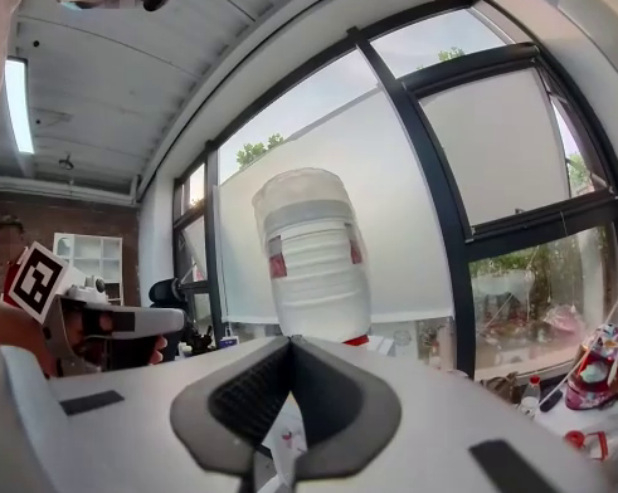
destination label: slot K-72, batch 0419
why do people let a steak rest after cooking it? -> resting lets the juices settle back into the meat so fewer run out when you cut it.
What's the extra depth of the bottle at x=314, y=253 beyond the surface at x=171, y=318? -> By about 244 mm.
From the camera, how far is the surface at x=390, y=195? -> 868 mm from the camera.
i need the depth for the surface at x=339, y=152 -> It's about 1021 mm away.
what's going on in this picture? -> a gripper is in the foreground of a room with big dark-framed windows, with a large clear water jug standing in front of them and another device with a black-and-white square marker off to the left.
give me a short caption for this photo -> gripper facing a big water jug
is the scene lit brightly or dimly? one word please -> brightly
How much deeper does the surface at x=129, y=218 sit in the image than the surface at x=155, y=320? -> That's about 2189 mm.
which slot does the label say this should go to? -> it should go to slot K-72.
